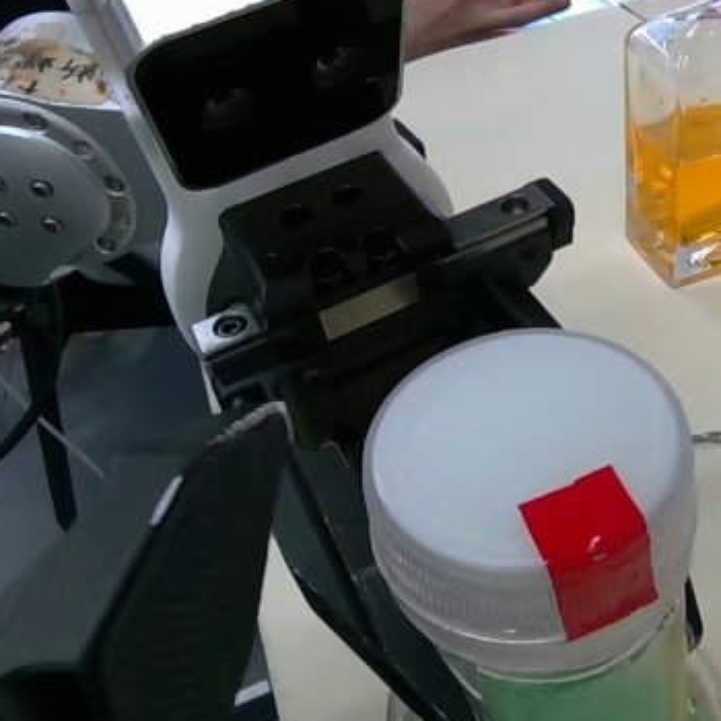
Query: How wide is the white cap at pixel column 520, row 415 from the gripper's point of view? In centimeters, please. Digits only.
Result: 3.4
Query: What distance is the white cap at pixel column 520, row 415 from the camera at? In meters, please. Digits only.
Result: 0.090
